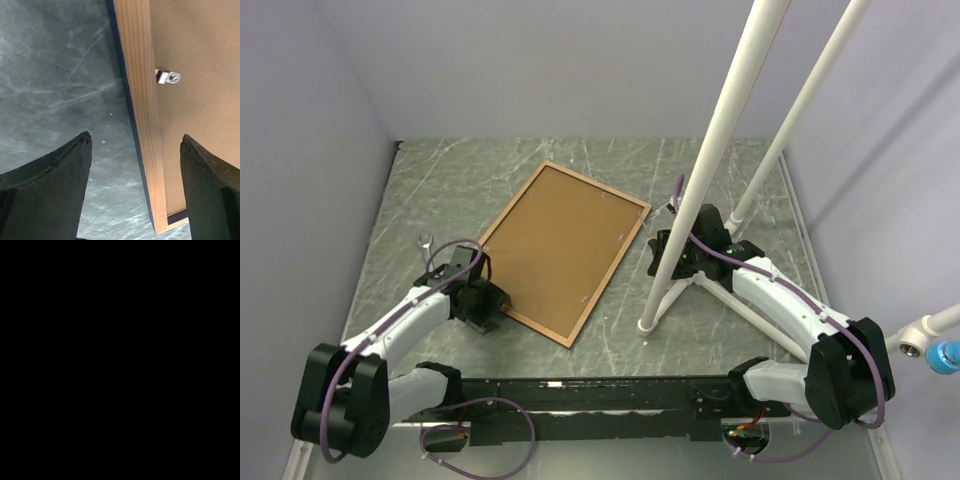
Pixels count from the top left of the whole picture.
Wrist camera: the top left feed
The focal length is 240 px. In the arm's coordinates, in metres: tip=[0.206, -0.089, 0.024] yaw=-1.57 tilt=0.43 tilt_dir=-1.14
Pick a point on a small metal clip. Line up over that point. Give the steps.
Small metal clip: pixel (168, 77)
Spot straight below the gripper: (131, 126)
Offset right in the picture ≈ 0.023 m
Offset up in the picture ≈ 0.034 m
Picture right, in the arm's axes = (cos(yaw), sin(yaw)) = (cos(-1.57), sin(-1.57)) = (0.001, -1.000)
Picture up, in the arm's axes = (-sin(yaw), cos(yaw)) = (1.000, 0.001)
Move = offset right · picture right + offset up · picture up = 0.023 · (0.001, -1.000) + 0.034 · (1.000, 0.001) = (0.034, -0.023) m
New position = tip + move = (0.206, -0.089) + (0.034, -0.023) = (0.240, -0.112) m
Length of the move = √(0.034² + (-0.023)²) = 0.041 m
Already lined up (within 0.02 m)? 0.041 ≥ 0.02, so no
